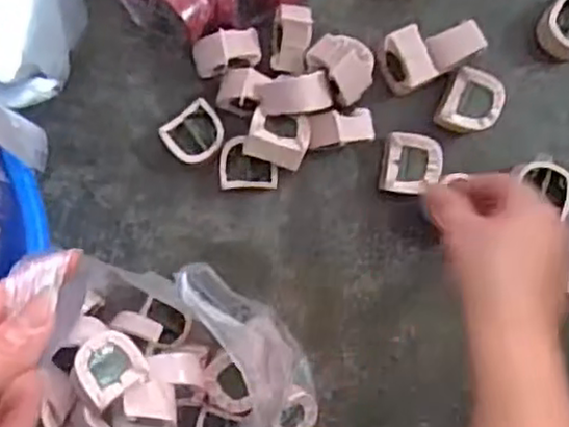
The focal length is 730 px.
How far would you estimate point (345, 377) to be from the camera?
2.007 feet

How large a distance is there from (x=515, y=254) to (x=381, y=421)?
258 mm

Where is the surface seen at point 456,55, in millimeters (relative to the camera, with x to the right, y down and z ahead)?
(131, -121, 578)

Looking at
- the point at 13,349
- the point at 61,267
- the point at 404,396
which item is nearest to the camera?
the point at 13,349

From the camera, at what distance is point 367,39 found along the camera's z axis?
2.029ft

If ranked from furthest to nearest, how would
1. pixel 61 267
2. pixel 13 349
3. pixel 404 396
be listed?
pixel 404 396
pixel 61 267
pixel 13 349

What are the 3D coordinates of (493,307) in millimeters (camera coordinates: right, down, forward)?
(108, 49, 392)

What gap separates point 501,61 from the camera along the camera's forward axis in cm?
62.7

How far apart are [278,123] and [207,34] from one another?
3.43 inches

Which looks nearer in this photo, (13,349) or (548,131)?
(13,349)

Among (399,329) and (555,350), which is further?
(399,329)

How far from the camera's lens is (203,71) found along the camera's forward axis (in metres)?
0.59

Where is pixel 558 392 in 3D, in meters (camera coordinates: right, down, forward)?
(0.135, 0.089, 0.376)

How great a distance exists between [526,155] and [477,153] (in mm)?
39

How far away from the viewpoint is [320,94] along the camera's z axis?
55.5 cm

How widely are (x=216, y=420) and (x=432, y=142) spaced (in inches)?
10.92

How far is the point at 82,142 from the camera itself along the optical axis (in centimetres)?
60.6

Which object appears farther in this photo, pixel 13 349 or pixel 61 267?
pixel 61 267

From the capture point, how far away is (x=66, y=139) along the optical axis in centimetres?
60.4

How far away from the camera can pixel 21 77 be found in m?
0.42

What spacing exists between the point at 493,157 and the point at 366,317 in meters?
0.17

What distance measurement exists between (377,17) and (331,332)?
0.885 ft

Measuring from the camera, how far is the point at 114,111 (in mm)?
611
